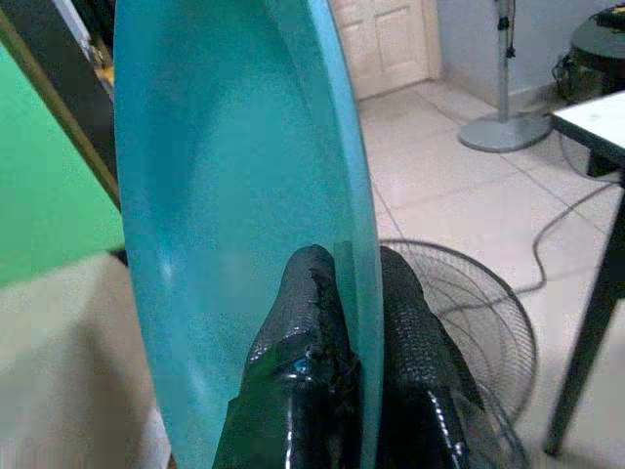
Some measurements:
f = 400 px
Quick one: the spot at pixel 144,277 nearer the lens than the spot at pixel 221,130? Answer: no
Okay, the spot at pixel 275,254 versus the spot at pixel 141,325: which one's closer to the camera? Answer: the spot at pixel 275,254
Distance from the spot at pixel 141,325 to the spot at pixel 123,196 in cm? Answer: 6.6cm
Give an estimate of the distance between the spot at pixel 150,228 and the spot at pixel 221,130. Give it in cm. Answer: 8.7cm
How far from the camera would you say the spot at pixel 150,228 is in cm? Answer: 20.1cm
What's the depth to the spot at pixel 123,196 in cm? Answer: 19.6cm
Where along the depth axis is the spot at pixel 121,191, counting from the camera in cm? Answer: 19.6cm
